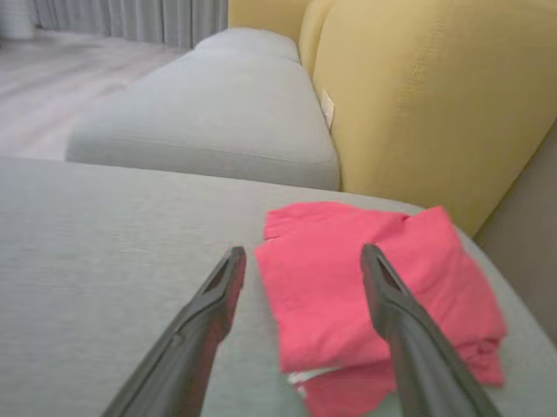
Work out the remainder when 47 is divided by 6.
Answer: The remainder is 5
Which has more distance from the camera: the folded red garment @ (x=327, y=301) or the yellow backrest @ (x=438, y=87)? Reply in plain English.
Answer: The farther one is the yellow backrest.
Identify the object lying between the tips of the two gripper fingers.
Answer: A folded pinkish-red cloth
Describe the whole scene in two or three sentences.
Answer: A two-fingered gripper reaches over a grey sofa on which a folded pinkish-red cloth is lying. Yellow cushions or backrests stand along the sofa behind it. In the background there is a pale floor and what looks like a grey curtain.
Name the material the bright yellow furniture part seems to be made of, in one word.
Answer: Fabric
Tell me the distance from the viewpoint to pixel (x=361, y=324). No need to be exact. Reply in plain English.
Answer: Approximately 6 inches.
